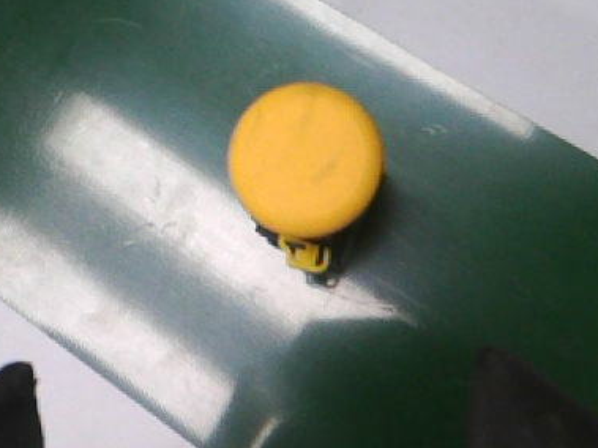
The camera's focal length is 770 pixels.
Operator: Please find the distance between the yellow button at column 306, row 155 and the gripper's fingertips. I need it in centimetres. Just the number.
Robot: 9.0
